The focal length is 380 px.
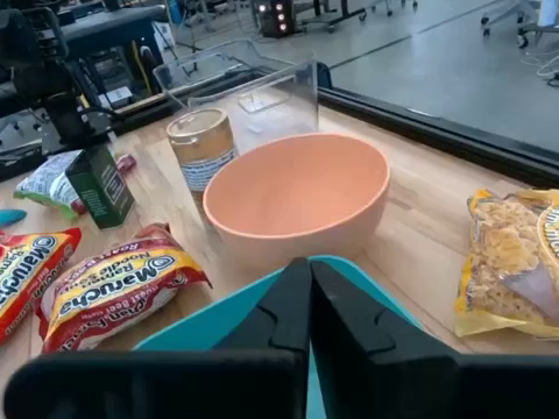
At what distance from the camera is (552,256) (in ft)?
0.751

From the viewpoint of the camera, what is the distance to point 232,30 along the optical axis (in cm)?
546.0

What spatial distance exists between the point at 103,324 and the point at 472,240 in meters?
0.266

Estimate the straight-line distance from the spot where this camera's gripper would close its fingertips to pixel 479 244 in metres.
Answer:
0.194

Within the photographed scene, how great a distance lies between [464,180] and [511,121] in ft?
7.297

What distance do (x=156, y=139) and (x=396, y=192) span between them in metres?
0.431

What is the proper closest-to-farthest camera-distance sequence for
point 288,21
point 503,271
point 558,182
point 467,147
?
point 503,271, point 558,182, point 467,147, point 288,21

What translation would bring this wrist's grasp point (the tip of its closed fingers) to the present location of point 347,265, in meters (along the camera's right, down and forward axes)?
(0.033, 0.016, 0.126)

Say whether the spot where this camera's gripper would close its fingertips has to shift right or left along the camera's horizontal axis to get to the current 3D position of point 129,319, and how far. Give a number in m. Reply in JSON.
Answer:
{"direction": "left", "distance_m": 0.118}

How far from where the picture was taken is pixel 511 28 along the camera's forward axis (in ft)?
11.537

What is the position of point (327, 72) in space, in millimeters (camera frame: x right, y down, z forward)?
(87, -249, 687)

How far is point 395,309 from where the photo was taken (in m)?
0.203

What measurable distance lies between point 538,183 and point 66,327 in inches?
15.87

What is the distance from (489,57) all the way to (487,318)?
3501 mm

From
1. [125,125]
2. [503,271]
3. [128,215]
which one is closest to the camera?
[503,271]

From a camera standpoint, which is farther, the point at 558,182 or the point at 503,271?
the point at 558,182

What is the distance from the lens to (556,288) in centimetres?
21.9

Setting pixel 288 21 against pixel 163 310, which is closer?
pixel 163 310

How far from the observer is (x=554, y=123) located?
2.092 m

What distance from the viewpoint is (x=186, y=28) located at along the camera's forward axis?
5.712 m

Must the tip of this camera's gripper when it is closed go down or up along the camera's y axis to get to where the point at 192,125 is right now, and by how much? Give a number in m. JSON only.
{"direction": "up", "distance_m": 0.099}

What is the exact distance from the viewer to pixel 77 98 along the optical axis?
65.4 centimetres

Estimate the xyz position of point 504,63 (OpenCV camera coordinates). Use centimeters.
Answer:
(173.0, -112.3, 289.9)

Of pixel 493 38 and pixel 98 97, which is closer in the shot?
pixel 98 97

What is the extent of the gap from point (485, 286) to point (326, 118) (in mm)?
383

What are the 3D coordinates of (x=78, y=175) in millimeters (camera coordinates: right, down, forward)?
(-215, -37, 399)

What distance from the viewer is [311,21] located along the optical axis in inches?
200.32
